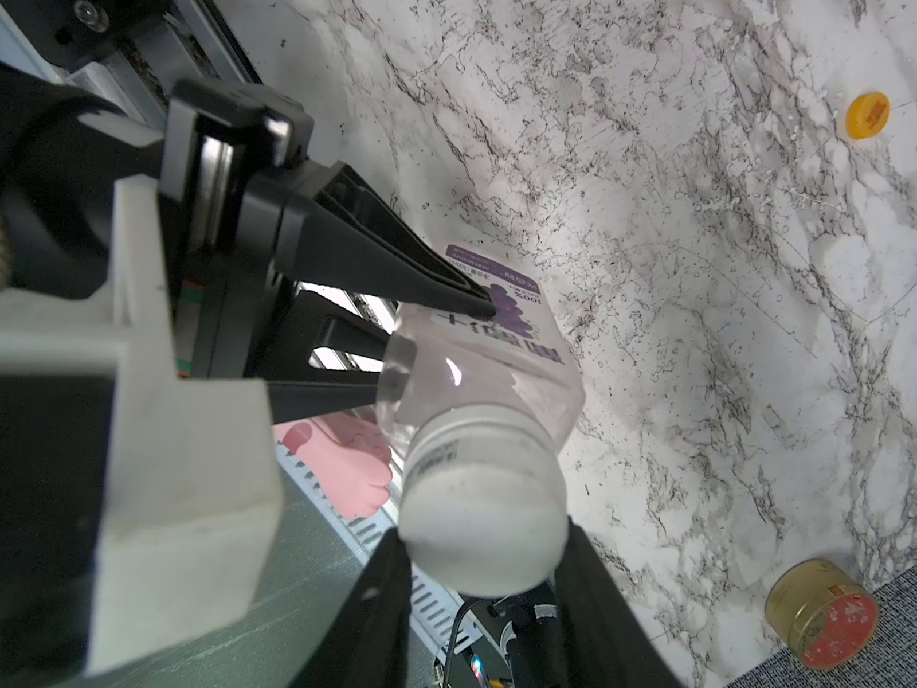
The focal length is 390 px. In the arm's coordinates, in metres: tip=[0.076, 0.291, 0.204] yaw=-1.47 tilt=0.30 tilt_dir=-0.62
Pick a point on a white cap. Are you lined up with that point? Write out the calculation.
White cap: at (480, 512)
Spot straight below the gripper: (442, 339)
Gap right in the image: about -0.005 m (as if seen from straight overhead; perspective puts the point's pixel right of the landing spot)
Gap up in the image: about 0.020 m (as if seen from straight overhead; perspective puts the point's pixel below the landing spot)
Image right, in the arm's axes = (cos(yaw), sin(yaw)) = (cos(-1.47), sin(-1.47)) = (0.101, -0.995)
Image up, in the arm's axes = (-sin(yaw), cos(yaw)) = (0.995, 0.101)
Move = gap right * image right + gap up * image up = -0.005 * (0.101, -0.995) + 0.020 * (0.995, 0.101) = (0.019, 0.007) m
New position = tip + move = (0.076, 0.291) + (0.019, 0.007) = (0.095, 0.298) m
Length of the move = sqrt(0.019^2 + 0.007^2) = 0.02025 m
Lined up (within 0.02 m)? 0.02025 >= 0.02, so no
